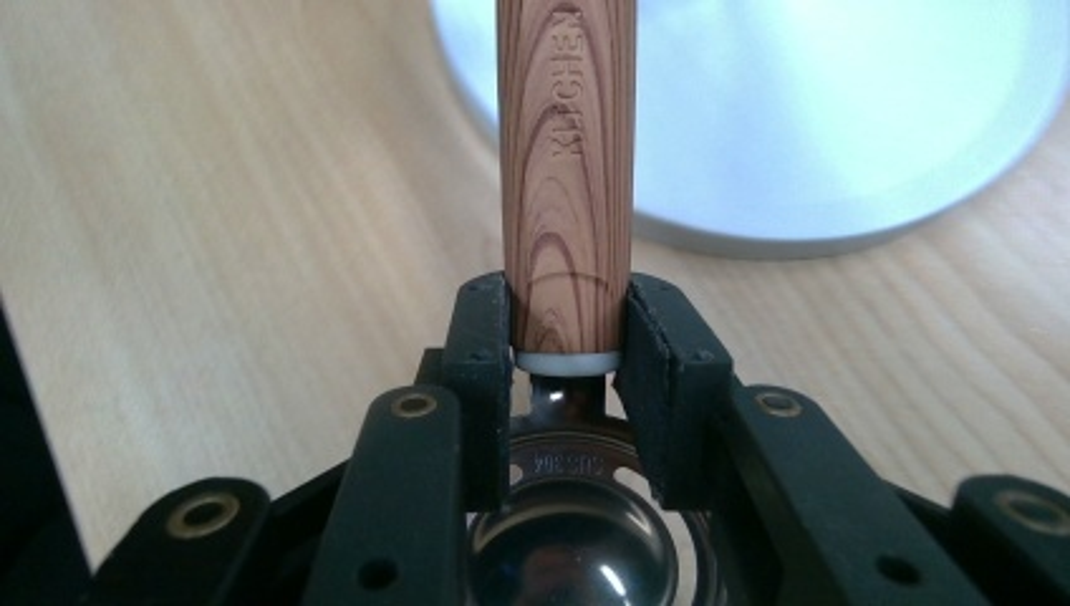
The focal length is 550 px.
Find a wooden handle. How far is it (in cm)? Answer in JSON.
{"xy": [566, 39], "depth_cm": 8.7}
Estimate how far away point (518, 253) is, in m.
0.10
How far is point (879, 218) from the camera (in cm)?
15.1
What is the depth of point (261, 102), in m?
0.18
